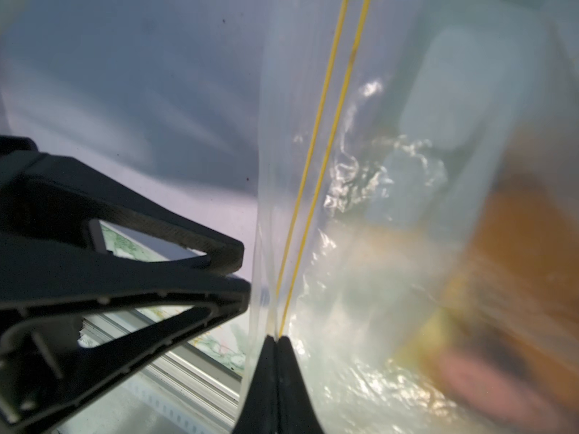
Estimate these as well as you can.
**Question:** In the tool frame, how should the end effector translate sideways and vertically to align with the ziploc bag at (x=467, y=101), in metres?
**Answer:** The gripper should go 0.071 metres to the right and 0.082 metres up.

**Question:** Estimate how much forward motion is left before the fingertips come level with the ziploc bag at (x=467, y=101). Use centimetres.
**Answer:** Close to 3.4 centimetres.

